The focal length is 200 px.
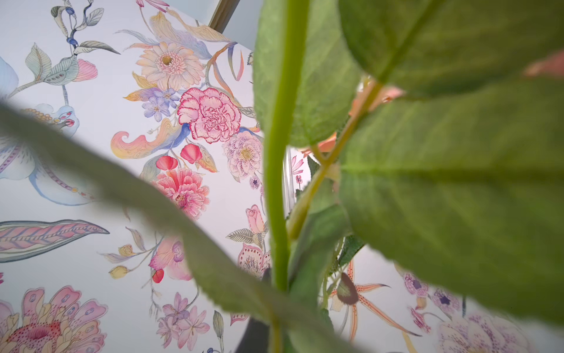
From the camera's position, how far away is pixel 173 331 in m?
0.359

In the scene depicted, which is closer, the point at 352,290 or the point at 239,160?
the point at 352,290

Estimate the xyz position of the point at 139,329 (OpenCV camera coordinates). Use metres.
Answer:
(-0.232, 0.255, 0.336)

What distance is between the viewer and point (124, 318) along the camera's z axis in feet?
1.081

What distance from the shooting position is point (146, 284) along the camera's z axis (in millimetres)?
354

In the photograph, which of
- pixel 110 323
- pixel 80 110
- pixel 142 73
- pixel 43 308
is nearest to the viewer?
pixel 43 308

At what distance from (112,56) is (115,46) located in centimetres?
2.4

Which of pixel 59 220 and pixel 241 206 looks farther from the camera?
pixel 241 206

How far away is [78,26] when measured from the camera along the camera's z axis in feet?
1.229

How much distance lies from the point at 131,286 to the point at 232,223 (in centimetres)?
20.8

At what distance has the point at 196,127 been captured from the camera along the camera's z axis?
47.0 cm

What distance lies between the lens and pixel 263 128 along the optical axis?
8.3 centimetres

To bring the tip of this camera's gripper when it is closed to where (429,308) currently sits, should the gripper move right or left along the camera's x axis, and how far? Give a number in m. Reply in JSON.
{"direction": "right", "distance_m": 0.245}

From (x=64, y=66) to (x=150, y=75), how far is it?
13.4 centimetres

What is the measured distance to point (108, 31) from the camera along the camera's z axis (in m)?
0.403

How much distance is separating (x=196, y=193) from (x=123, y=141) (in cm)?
16.5

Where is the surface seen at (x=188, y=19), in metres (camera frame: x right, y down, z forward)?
(-0.231, -0.371, 0.525)

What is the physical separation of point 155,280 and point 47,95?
0.347 m

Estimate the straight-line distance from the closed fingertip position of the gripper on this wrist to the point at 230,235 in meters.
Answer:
0.392

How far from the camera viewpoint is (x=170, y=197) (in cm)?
40.4

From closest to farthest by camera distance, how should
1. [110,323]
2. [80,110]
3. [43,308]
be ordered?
[43,308], [110,323], [80,110]

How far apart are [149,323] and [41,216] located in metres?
0.234

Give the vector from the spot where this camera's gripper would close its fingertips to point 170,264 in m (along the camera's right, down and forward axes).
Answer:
(-0.203, 0.120, 0.285)

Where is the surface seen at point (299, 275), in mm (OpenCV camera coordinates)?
(10, 40, 79)

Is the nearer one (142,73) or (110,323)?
(110,323)

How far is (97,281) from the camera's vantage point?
32.0 centimetres

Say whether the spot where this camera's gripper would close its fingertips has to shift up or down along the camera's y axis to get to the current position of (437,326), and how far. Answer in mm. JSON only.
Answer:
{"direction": "down", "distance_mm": 175}
